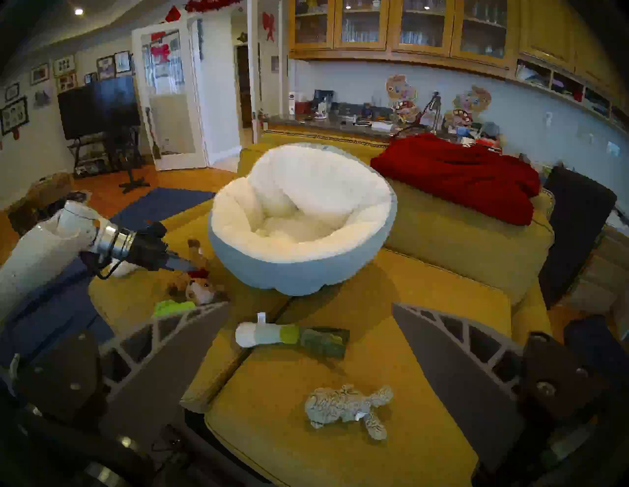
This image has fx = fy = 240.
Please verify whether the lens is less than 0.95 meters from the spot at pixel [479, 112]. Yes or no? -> No.
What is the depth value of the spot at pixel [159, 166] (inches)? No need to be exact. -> About 135 inches.
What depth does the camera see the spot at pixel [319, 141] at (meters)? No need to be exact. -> About 1.12 meters.
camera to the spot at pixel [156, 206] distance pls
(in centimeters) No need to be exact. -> About 246 centimeters.
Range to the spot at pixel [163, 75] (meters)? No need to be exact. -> About 2.85 meters.
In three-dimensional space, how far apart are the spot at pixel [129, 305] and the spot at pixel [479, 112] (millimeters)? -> About 2403 millimeters.
